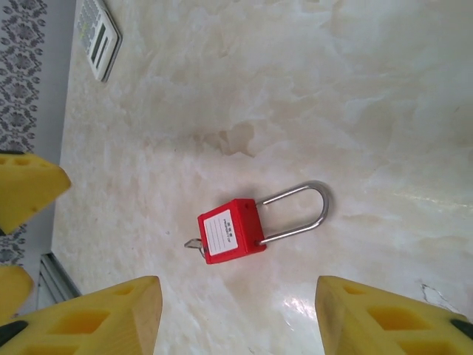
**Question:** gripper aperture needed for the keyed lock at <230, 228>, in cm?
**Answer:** approximately 3.6cm

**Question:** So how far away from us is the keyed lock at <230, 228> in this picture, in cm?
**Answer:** approximately 20.3cm

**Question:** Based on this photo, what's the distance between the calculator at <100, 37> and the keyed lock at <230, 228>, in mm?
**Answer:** approximately 385mm

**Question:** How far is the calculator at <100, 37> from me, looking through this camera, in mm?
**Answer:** approximately 425mm

